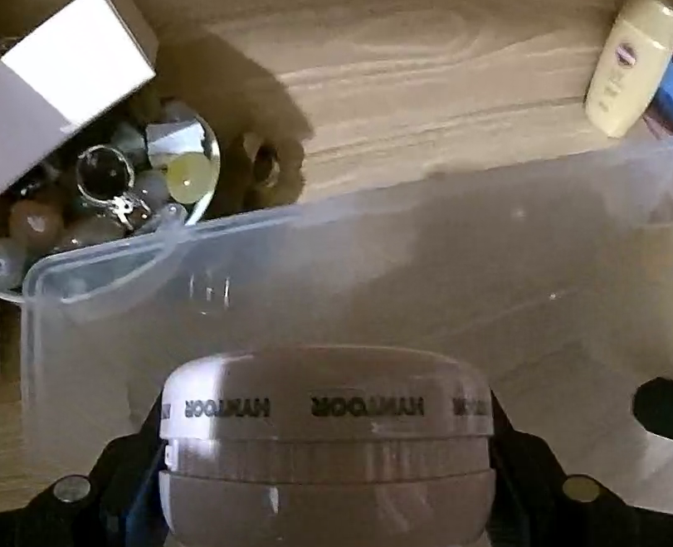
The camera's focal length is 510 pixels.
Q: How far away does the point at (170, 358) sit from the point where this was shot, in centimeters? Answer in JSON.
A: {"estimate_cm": 18.6}
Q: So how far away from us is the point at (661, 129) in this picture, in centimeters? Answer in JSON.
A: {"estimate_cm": 30.3}
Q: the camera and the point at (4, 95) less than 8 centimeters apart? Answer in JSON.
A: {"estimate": false}
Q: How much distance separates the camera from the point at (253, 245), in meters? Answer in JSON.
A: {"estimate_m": 0.143}
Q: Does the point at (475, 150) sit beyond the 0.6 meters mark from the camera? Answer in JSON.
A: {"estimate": false}
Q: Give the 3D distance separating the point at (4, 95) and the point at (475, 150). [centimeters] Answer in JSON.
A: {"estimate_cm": 24.1}
